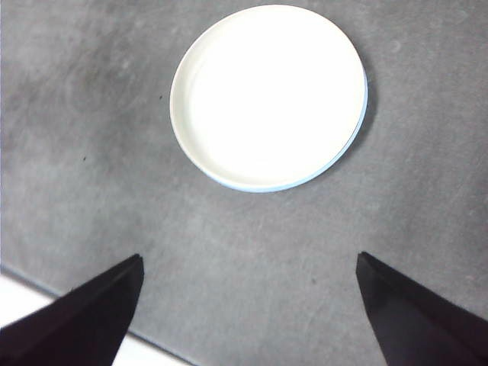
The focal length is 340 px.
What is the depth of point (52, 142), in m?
0.45
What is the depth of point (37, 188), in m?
0.44
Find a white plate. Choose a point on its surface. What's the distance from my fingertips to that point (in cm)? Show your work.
Where the fingertips would meet: at (252, 264), depth ≈ 12.3 cm
White plate: at (267, 95), depth ≈ 38.7 cm
Ahead = object depth - fingertip depth = 38.7 - 12.3 = 26.4 cm
Right of the fingertips ≈ 1.8 cm
Down from the fingertips ≈ -12.7 cm
Straight-line distance = √(ahead² + right² + down²) = √(26.4² + 1.8² + (-12.7)²) = 29.4 cm
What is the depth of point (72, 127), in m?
0.45
